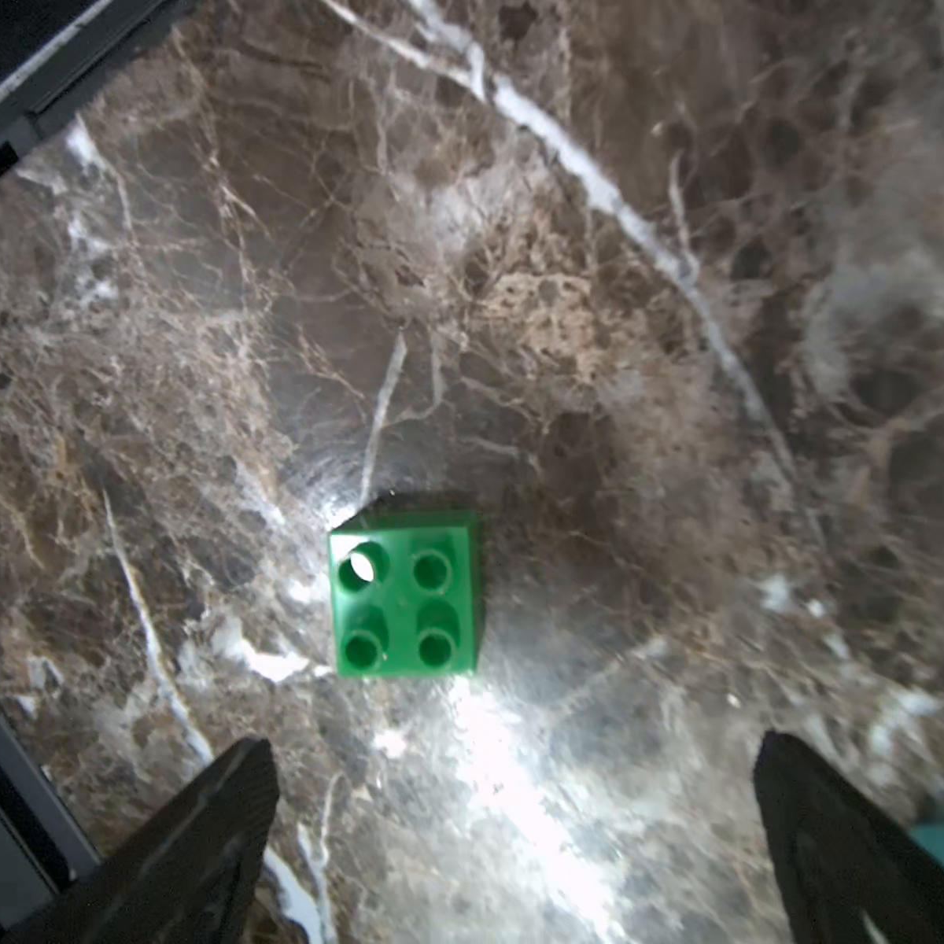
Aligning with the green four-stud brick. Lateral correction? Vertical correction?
2.2 centimeters left, then 1.0 centimeters up.

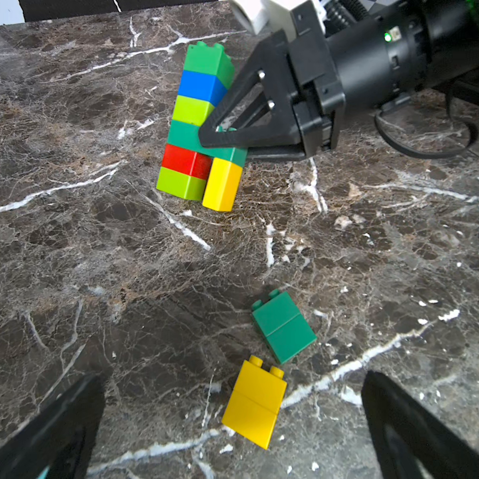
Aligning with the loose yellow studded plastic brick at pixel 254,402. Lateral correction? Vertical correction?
1.7 centimeters right, then 8.5 centimeters down.

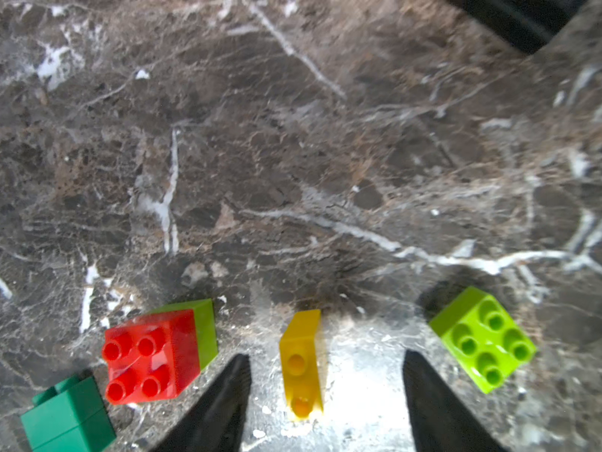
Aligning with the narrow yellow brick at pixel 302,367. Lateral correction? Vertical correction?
0.9 centimeters left, then 1.1 centimeters down.

